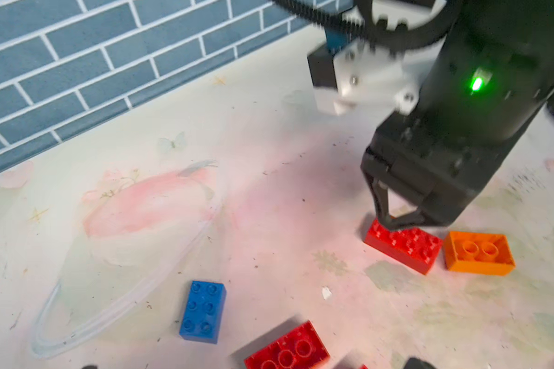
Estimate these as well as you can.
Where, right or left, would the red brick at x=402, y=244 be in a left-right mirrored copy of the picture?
Left

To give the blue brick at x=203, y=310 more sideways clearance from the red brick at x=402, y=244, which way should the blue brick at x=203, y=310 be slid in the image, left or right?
Left

